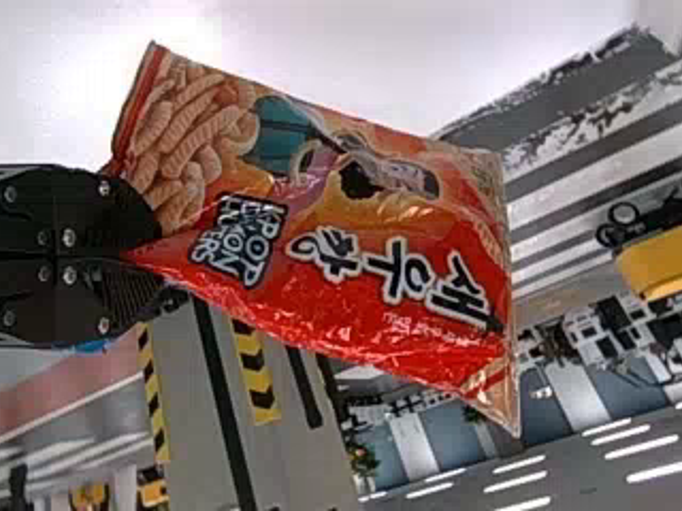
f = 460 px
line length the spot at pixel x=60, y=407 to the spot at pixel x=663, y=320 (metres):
9.0
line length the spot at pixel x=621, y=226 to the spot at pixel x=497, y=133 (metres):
2.1
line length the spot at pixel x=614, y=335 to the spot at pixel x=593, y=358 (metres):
0.7
